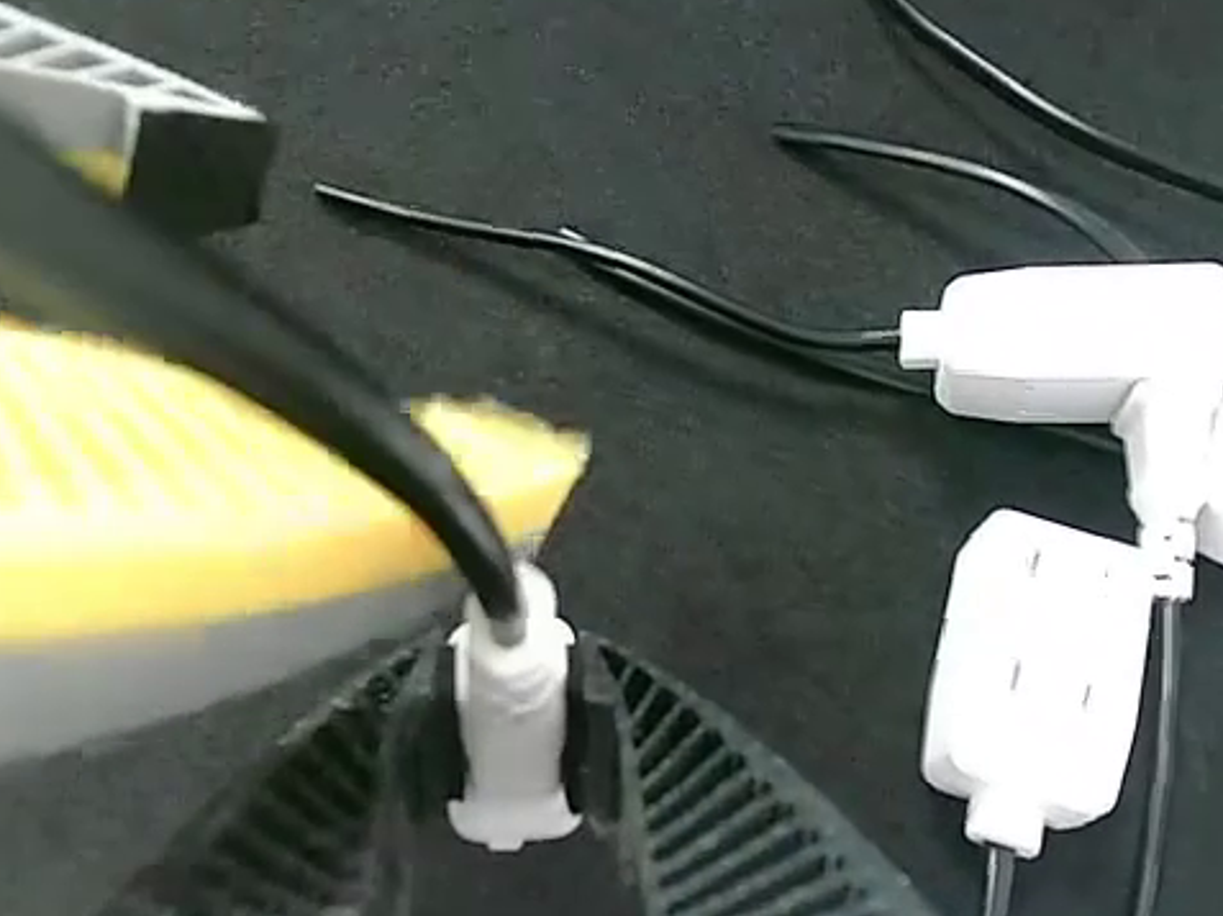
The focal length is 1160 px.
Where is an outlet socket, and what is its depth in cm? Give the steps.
Location: (1044, 665)
Edge pixels: (1003, 848), (1069, 529)
Span in pixels = sqrt((1069 - 1003)^2 + (848 - 529)^2) = 326 px
True span: about 5.6 cm
Distance from the camera = focal length * true span / span in pixels = 1160 * 5.6 / 326 = 19.9 cm
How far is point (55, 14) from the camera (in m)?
0.285
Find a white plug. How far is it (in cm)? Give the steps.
Location: (506, 768)
Edge pixels: (457, 707), (564, 704)
Span in pixels = sqrt((564 - 457)^2 + (707 - 704)^2) = 107 px
True span: about 1.1 cm
Distance from the camera = focal length * true span / span in pixels = 1160 * 1.1 / 107 = 11.9 cm
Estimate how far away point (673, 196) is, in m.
0.260
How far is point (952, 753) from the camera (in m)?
0.189
